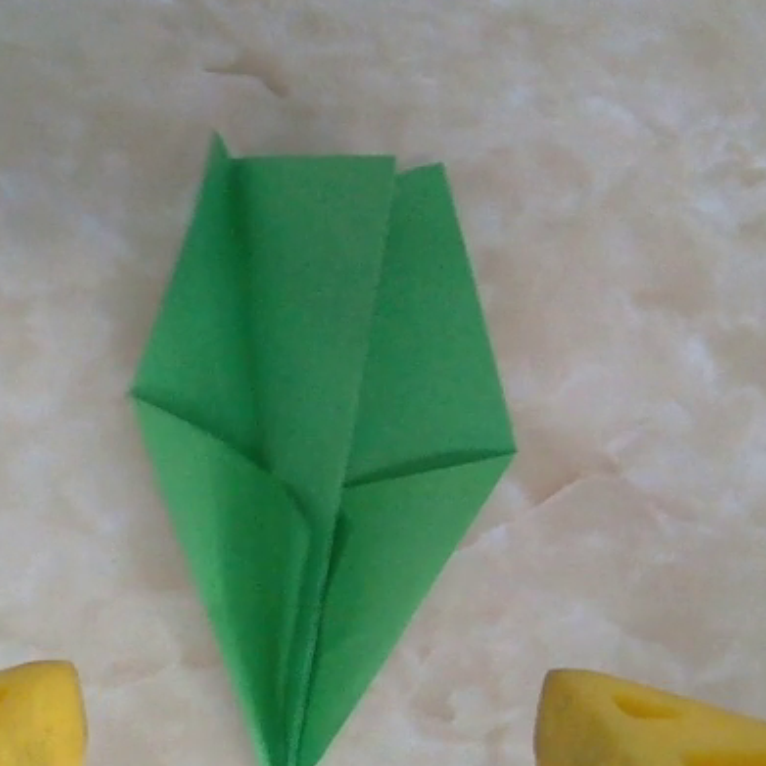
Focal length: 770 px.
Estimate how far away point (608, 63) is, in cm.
27.8
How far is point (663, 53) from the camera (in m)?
0.280
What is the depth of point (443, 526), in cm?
24.0
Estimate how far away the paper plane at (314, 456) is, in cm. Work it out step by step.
True size ≈ 11.1 cm
Edges: (164, 497), (506, 406)
Apparent size = √((506 − 164)² + (497 − 406)²) = 354 px
Distance = focal length × true size / apparent size = 770 × 11.1 / 354 = 24.1 cm
